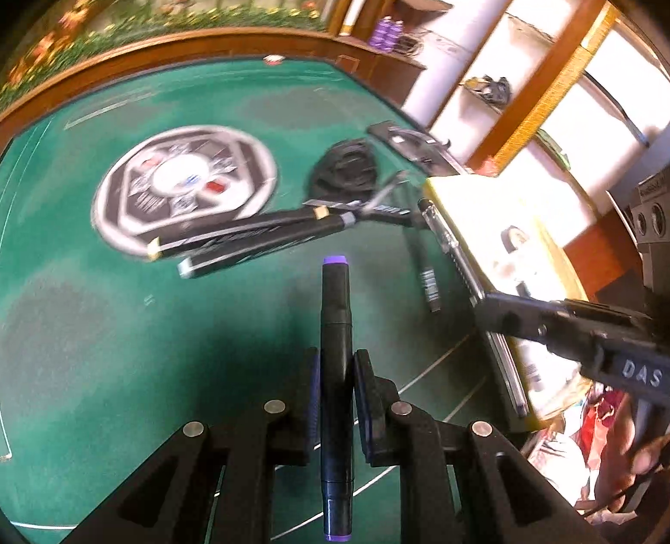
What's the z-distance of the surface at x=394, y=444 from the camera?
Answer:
6.4 cm
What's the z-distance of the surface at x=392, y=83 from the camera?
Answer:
124.8 cm
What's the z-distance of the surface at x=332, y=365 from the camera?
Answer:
10.9 cm
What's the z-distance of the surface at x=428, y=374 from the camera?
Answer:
19.4 cm
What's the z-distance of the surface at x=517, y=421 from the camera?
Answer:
17.8 cm
